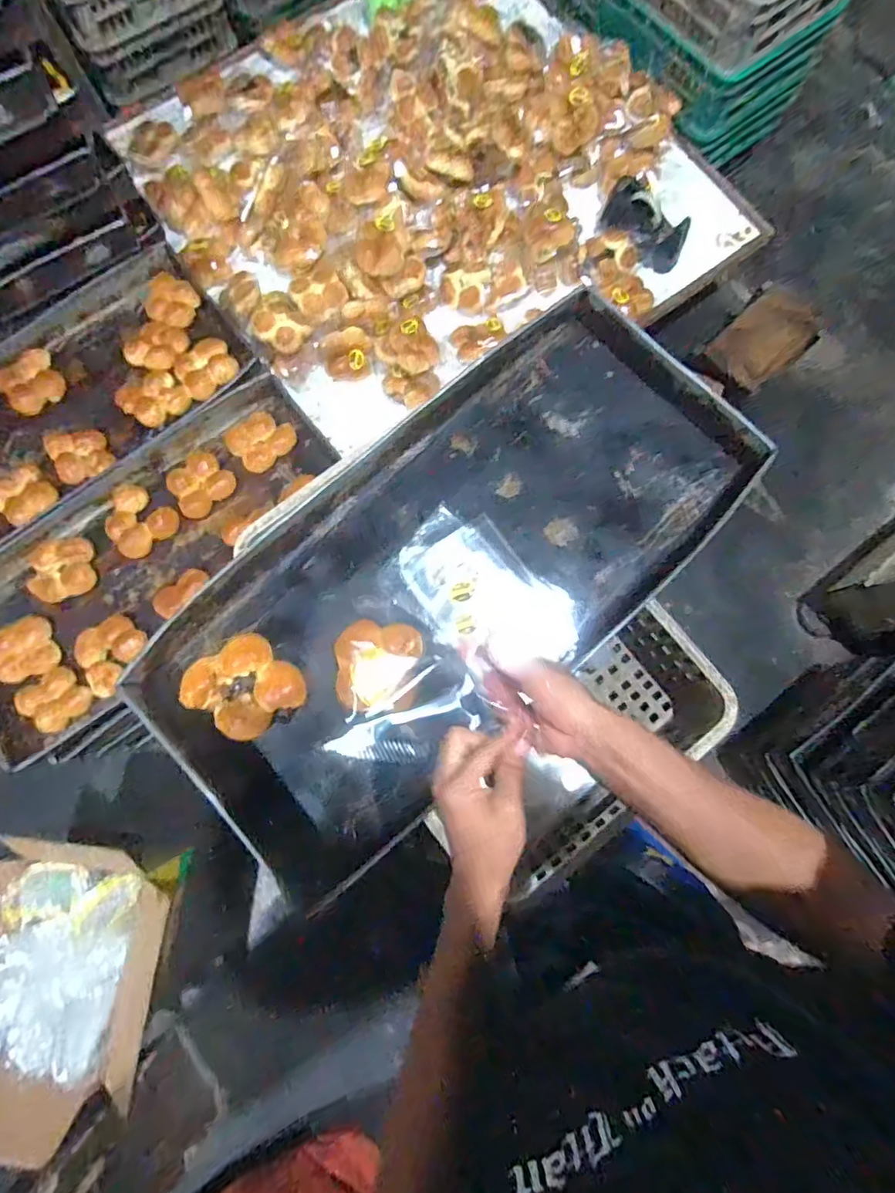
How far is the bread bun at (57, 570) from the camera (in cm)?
105.7
